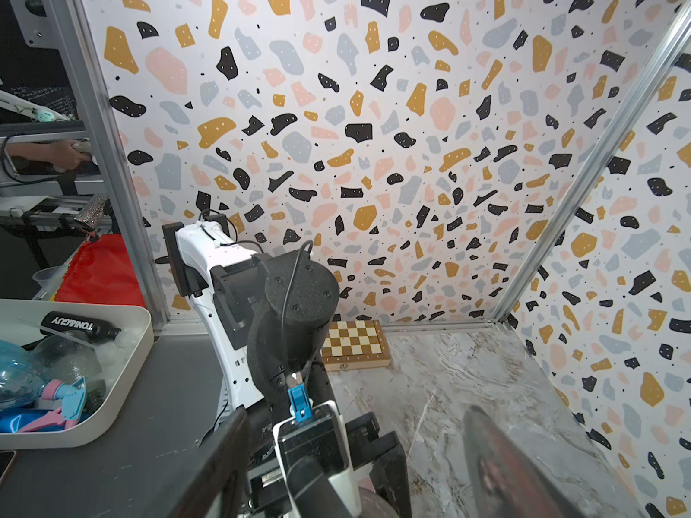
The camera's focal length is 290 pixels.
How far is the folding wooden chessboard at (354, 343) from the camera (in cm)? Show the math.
True size ≈ 12.0 cm
Edge pixels: (353, 321), (356, 368)
Size in the image = √((356 - 353)² + (368 - 321)²) = 47 px
Distance from the camera = focal length · true size / size in the image = 290 · 12.0 / 47 = 74.0 cm
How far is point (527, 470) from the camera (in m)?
0.067
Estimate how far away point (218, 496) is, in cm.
7.6
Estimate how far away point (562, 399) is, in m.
0.788
